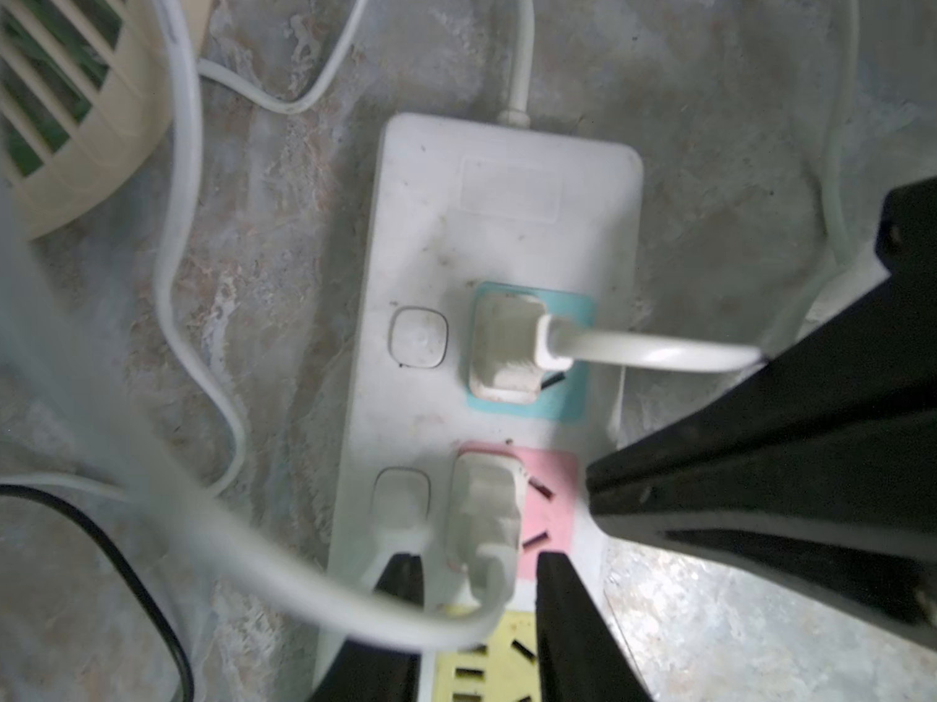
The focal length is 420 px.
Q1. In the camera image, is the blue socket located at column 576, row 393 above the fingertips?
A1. Yes.

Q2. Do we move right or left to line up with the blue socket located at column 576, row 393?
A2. Right.

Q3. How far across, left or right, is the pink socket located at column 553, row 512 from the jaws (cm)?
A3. 2.0 centimeters to the right.

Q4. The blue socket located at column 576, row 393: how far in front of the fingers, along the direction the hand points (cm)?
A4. About 3.4 centimeters.

